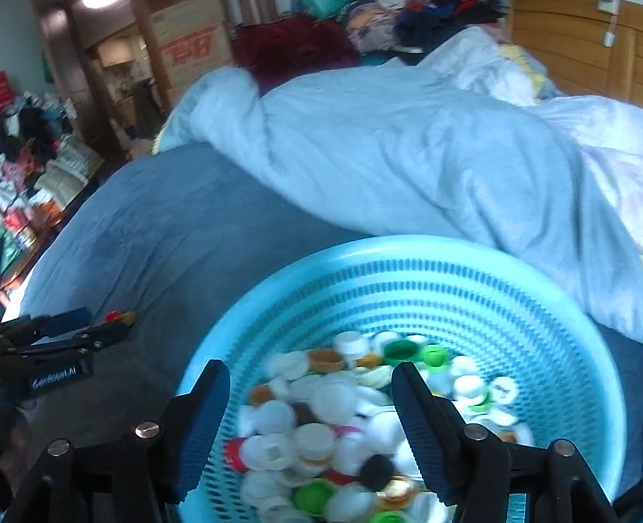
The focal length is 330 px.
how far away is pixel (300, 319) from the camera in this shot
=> 13.0 inches
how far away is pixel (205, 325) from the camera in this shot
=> 16.9 inches
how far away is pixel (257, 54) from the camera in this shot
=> 53.4 inches
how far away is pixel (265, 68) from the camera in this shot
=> 53.6 inches
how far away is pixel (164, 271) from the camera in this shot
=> 21.8 inches
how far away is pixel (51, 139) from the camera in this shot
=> 56.0 inches
